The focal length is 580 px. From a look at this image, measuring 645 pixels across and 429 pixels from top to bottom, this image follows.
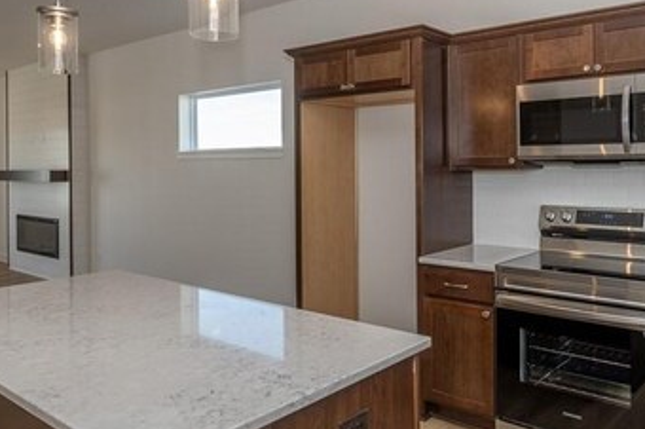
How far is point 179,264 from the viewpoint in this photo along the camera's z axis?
581 cm

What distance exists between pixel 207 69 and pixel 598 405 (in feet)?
13.8

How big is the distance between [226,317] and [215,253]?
3.28 metres

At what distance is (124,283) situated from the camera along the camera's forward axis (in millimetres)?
2824

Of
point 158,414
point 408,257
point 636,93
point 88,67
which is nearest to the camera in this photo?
point 158,414

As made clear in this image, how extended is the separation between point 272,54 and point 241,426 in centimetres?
390

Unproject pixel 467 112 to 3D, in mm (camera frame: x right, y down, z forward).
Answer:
(845, -594, 3273)

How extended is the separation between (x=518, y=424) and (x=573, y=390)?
1.15ft

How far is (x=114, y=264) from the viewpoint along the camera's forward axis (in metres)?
6.79

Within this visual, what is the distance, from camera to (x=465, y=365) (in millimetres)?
3133

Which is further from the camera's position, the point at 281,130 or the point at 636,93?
the point at 281,130

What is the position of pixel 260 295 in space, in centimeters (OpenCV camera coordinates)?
(-51, 66, 500)

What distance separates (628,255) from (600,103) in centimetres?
83

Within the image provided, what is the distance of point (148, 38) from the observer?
6044 mm

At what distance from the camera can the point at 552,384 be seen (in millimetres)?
2789

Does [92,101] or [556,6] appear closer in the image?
[556,6]

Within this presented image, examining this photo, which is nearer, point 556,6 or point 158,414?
point 158,414

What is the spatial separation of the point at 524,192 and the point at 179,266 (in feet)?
11.9

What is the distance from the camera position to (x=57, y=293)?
2.65 metres

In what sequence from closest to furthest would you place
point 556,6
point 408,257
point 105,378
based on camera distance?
point 105,378, point 556,6, point 408,257

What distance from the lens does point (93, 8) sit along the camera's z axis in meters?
4.86

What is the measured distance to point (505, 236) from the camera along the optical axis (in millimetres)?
3473

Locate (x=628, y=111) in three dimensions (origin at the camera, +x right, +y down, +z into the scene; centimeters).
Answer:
(145, -49, 262)
